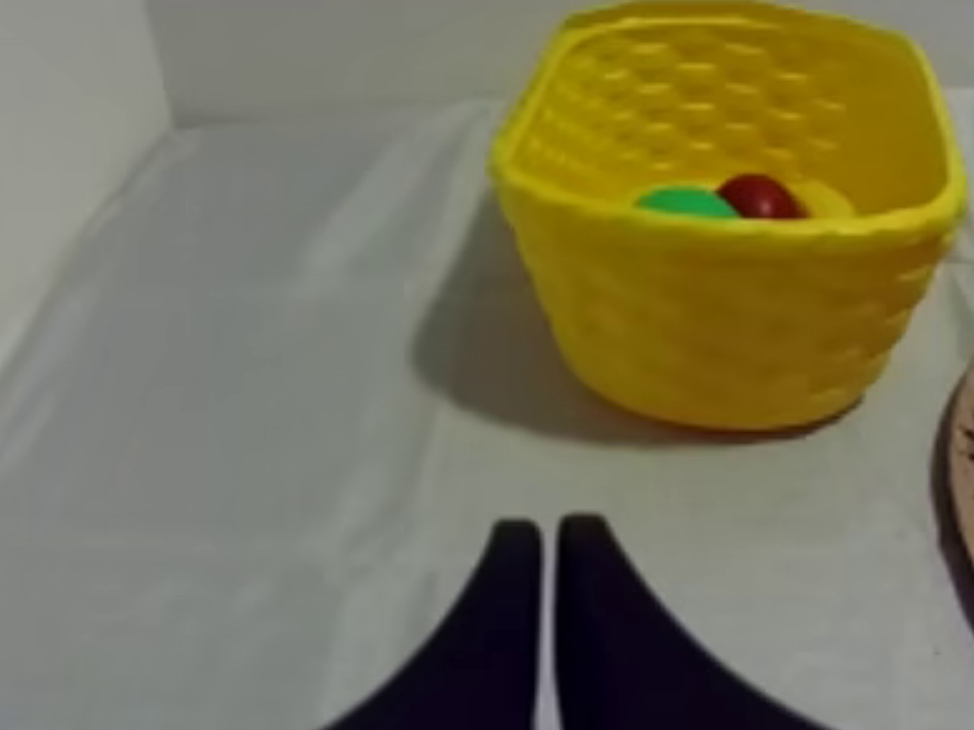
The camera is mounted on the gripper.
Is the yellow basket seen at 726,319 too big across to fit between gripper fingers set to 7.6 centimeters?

yep

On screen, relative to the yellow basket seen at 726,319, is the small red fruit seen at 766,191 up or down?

up

